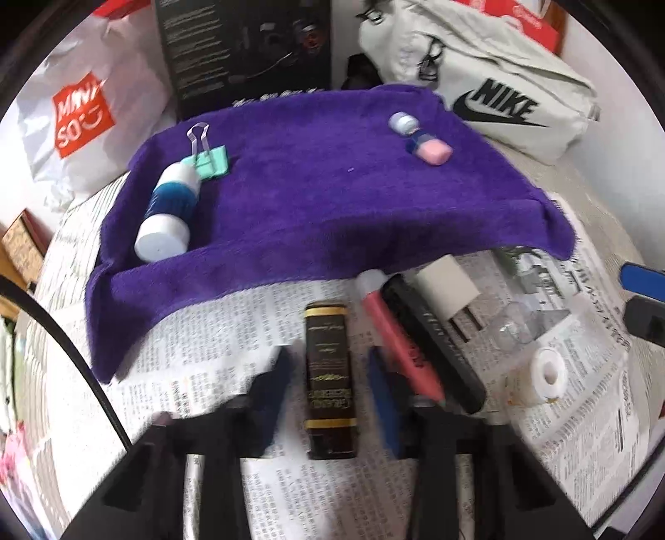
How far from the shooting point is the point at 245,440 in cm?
7.1

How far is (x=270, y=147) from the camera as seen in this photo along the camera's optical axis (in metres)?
0.21

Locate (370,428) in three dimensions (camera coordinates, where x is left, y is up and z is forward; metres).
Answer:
(-0.020, -0.067, 0.109)

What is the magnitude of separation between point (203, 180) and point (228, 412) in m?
0.20

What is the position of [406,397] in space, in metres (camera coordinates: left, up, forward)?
(-0.028, -0.039, 0.082)

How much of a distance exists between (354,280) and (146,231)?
0.428ft

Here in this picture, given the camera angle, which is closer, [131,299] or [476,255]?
[131,299]

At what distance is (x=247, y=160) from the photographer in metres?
0.20

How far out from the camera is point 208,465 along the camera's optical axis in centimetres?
5.0

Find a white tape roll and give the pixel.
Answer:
[550, 372]

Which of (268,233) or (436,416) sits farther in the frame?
(268,233)

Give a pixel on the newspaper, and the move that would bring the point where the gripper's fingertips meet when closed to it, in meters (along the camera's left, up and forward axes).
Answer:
(216, 374), offset (0.060, -0.011, -0.009)

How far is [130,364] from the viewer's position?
0.12 metres

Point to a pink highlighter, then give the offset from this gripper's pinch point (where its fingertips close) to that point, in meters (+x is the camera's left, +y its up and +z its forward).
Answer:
(399, 341), offset (-0.034, 0.010, -0.013)

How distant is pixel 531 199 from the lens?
0.464 feet

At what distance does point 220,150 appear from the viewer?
185 mm

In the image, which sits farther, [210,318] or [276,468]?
[210,318]

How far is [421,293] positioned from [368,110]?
0.23 metres

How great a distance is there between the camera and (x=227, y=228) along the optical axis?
16.4 cm

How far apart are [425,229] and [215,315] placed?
0.13m
